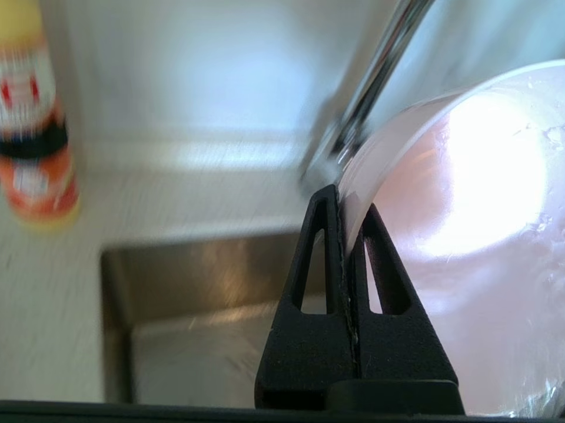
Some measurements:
Which would the camera see as farther away: the surface at x=275, y=183 or the surface at x=28, y=301?
A) the surface at x=275, y=183
B) the surface at x=28, y=301
-> A)
What depth would a depth sensor at the camera report for the surface at x=217, y=318?
A) 11.1 cm
B) 31.6 cm
C) 18.8 cm
D) 53.3 cm
-> D)
Measured from the camera, is the surface at x=210, y=57 farther than the surface at x=193, y=183?
A) No
B) Yes
-> A)
How far apart are the surface at x=210, y=57 and the surface at x=275, y=183 in real space, point to point?
A) 16.0 cm
B) 31.6 cm
-> A)
I'd like the distance from the camera to the surface at x=208, y=56.
A) 95.3 cm
B) 151.5 cm
C) 60.0 cm
D) 37.7 cm
-> D)
